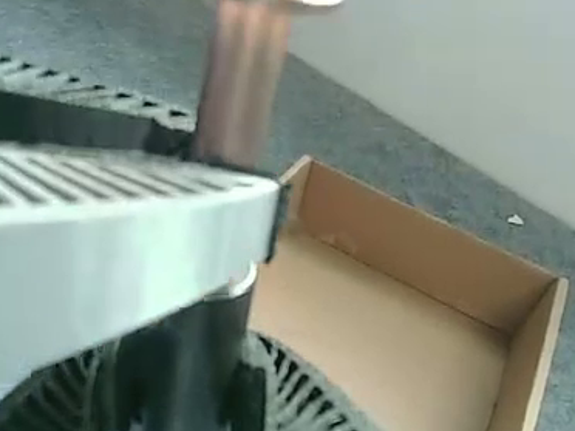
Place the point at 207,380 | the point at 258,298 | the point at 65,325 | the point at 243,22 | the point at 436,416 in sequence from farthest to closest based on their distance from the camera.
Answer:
the point at 258,298, the point at 436,416, the point at 207,380, the point at 243,22, the point at 65,325

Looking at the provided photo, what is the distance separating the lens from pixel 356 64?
56.8 centimetres

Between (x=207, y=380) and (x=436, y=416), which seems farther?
(x=436, y=416)

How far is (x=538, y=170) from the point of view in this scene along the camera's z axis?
50.0 cm

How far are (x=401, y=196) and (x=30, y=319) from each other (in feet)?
1.411

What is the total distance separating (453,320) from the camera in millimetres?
394

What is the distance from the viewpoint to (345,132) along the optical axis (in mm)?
528

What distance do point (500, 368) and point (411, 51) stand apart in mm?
255

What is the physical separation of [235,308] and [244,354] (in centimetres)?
1.3

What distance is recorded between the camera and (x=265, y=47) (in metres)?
0.086

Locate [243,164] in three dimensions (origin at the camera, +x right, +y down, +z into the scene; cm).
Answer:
(-0.6, -0.7, 9.5)

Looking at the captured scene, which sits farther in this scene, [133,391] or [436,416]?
[436,416]

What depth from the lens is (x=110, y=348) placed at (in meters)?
0.110

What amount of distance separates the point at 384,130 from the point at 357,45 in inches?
2.93

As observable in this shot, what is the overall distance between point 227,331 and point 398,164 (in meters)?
0.417

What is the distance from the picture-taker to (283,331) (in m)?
0.357

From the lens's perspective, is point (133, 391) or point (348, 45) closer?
point (133, 391)

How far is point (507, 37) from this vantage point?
0.482 meters

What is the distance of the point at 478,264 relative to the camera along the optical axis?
38.0cm

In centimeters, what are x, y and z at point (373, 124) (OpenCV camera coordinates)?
(6.6, -7.1, 54.6)

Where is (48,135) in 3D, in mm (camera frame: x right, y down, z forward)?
(-33, -11, 94)

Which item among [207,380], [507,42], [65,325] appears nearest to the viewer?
[65,325]

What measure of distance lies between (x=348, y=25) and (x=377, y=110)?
0.071 metres
